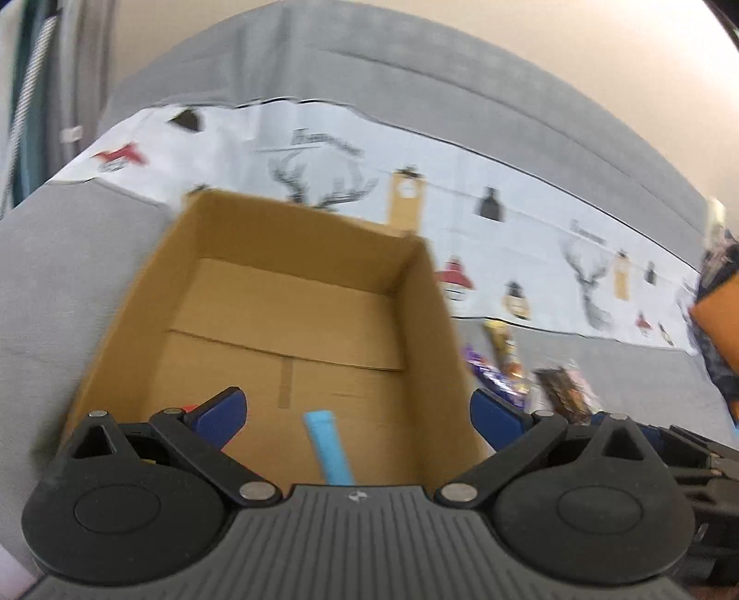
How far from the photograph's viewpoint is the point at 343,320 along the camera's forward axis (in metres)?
0.42

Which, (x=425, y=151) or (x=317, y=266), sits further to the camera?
(x=425, y=151)

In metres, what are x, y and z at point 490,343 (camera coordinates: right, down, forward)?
(0.198, 0.051, 0.506)

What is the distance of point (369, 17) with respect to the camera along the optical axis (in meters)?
0.47

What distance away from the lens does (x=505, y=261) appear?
60.2cm

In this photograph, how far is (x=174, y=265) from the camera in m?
0.32

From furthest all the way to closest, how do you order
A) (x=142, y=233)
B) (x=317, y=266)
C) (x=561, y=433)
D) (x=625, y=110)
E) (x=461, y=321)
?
(x=625, y=110) → (x=461, y=321) → (x=317, y=266) → (x=142, y=233) → (x=561, y=433)

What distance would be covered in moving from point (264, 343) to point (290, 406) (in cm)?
7.8

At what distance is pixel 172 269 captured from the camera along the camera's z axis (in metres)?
0.32

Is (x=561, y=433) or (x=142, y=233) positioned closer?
(x=561, y=433)

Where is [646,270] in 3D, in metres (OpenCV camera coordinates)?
(0.803, -0.113, 0.721)

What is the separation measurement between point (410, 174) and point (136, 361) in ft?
1.63

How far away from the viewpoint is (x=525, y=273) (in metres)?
0.61

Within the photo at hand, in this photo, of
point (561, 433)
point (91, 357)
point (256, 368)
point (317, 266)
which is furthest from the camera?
point (317, 266)

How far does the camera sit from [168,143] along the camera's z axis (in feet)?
1.22

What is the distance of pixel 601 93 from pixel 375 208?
2.386ft

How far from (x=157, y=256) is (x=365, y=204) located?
35.0cm

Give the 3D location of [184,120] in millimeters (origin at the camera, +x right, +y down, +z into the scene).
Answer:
(-269, -289, 417)

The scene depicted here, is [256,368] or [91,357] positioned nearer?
[91,357]

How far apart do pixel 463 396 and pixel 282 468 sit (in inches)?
6.71

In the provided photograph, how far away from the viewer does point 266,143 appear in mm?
487

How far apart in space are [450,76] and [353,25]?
8.24 inches

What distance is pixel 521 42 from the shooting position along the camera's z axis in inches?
21.81
